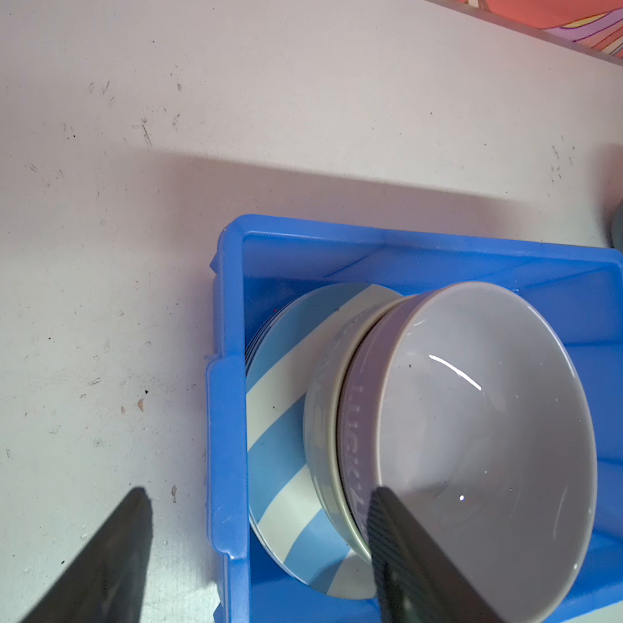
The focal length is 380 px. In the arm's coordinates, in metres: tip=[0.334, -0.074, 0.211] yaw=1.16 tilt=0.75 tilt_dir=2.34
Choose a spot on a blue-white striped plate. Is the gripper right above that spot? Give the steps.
Blue-white striped plate: at (305, 546)
Going straight down, the gripper lands at: (165, 430)
Gap right in the image ~ 0.085 m
Gap up in the image ~ -0.065 m
Image right, in the arm's axes = (cos(yaw), sin(yaw)) = (cos(1.16), sin(1.16)) = (0.399, 0.917)
Image up, in the arm's axes = (-sin(yaw), cos(yaw)) = (-0.917, 0.399)
Move = gap right * image right + gap up * image up = 0.085 * (0.399, 0.917) + (-0.065) * (-0.917, 0.399) = (0.094, 0.052) m
Goal = tip + move = (0.334, -0.074) + (0.094, 0.052) = (0.428, -0.022) m
Distance to move = sqrt(0.094**2 + 0.052**2) = 0.107 m
Lined up (within 0.02 m)? 0.107 >= 0.02, so no
